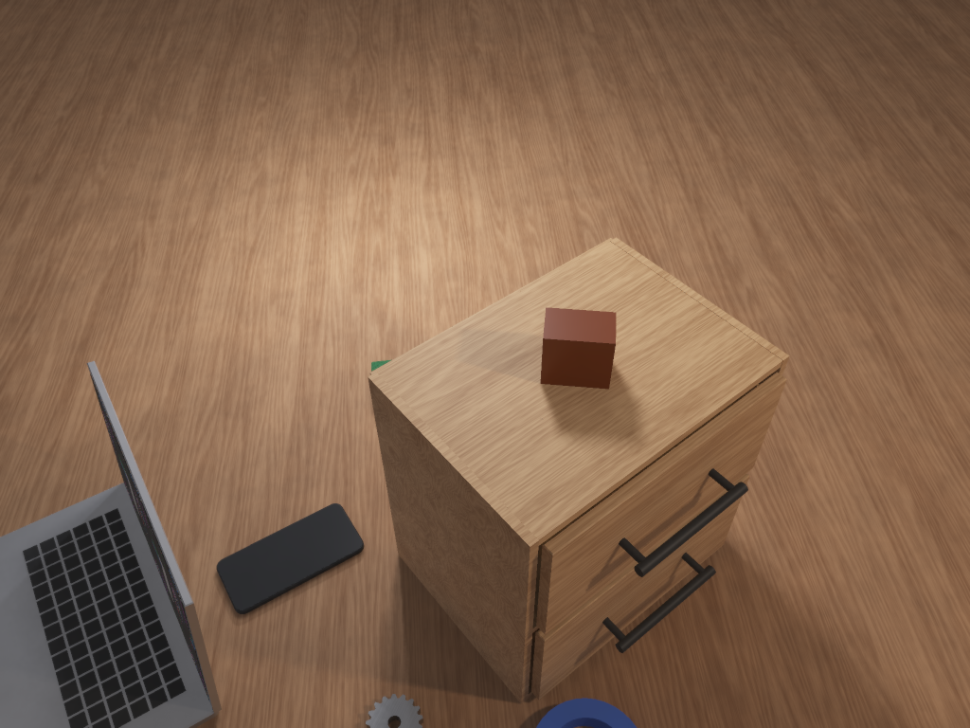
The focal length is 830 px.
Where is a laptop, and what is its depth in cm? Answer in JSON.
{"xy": [100, 614], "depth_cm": 91.8}
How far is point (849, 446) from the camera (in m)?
1.079
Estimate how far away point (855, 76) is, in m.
1.733
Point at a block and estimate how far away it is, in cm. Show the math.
Position in the image: (578, 348)
Opposite edges: (576, 385), (581, 310)
Size in pixels = sqrt((581 - 576)**2 + (385 - 310)**2) = 75 px
Physical size ~ 6.8 cm
Depth = focal length * physical size / size in pixels = 830 * 6.8 / 75 = 75.3 cm
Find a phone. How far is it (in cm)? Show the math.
Position in the image: (289, 557)
Opposite edges: (226, 590), (353, 526)
Size in pixels = sqrt((353 - 226)**2 + (590 - 526)**2) = 142 px
Physical size ~ 15.9 cm
Depth = focal length * physical size / size in pixels = 830 * 15.9 / 142 = 92.9 cm
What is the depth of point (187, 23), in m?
1.937
